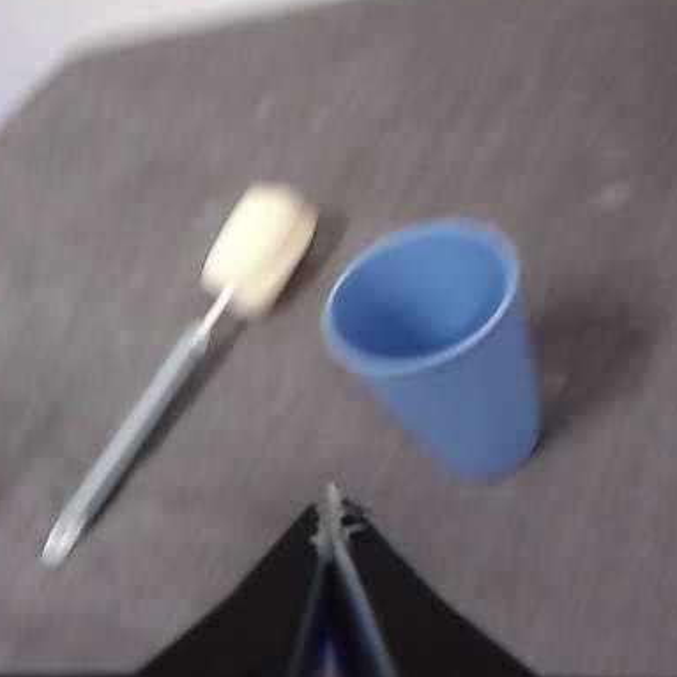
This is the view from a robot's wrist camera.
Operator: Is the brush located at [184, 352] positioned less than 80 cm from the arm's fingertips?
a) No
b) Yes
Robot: b
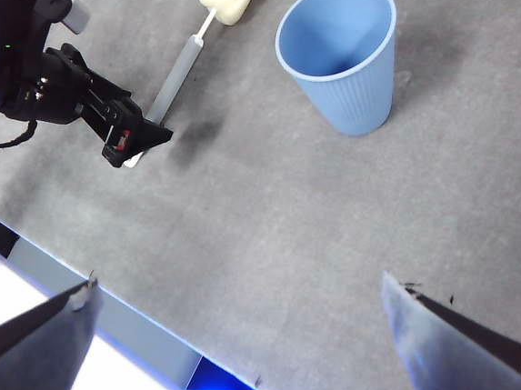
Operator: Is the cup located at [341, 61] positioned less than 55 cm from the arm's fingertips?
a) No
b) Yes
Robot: b
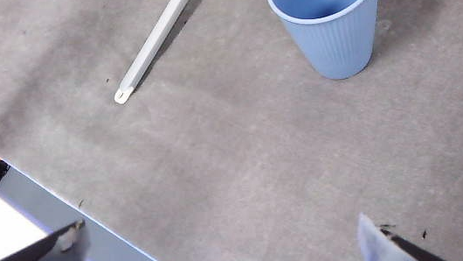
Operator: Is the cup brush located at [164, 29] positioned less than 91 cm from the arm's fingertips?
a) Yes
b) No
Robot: a
